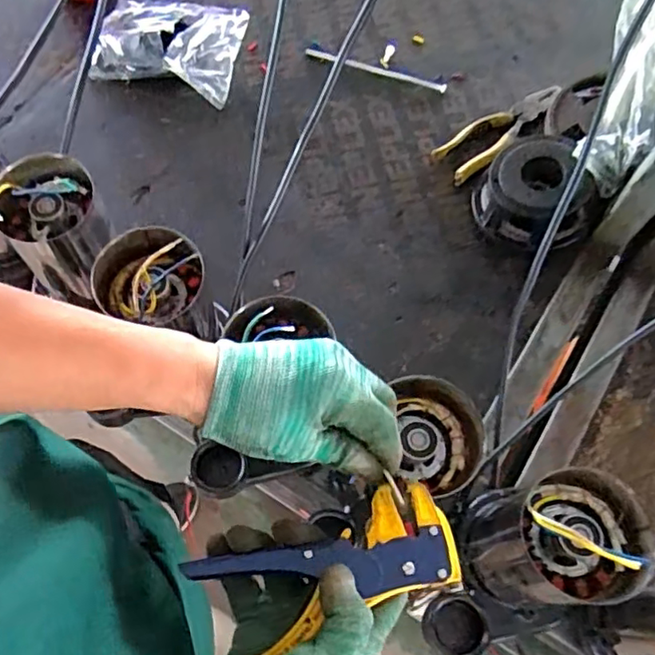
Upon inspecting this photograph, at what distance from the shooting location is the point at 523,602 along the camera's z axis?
1.680ft

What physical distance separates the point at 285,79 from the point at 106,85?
0.234 m

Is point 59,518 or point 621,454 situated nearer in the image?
point 59,518

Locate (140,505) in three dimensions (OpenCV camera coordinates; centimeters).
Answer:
(-14.5, 13.7, 44.3)

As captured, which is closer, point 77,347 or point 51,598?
point 51,598

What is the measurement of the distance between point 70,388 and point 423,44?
727mm

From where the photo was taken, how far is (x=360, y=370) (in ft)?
1.275

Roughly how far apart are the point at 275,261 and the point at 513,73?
402 mm

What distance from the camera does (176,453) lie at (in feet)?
4.321

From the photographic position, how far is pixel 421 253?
714mm

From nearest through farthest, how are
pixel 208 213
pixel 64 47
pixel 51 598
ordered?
pixel 51 598 < pixel 208 213 < pixel 64 47

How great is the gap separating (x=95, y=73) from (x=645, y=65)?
64.9 centimetres

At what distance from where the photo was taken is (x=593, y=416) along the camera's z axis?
2.080 feet

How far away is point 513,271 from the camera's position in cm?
69.6

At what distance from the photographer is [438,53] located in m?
0.855

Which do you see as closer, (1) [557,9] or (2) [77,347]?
(2) [77,347]

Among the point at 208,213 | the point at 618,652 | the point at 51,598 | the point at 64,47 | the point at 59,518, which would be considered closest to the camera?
the point at 51,598

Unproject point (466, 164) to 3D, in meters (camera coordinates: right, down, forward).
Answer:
(0.163, -0.192, 0.755)

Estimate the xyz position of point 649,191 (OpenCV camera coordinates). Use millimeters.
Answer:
(316, -132, 637)

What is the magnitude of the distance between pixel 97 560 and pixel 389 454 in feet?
0.608

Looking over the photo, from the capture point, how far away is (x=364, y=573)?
0.357m

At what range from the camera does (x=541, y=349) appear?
2.175 ft

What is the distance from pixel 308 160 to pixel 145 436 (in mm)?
812
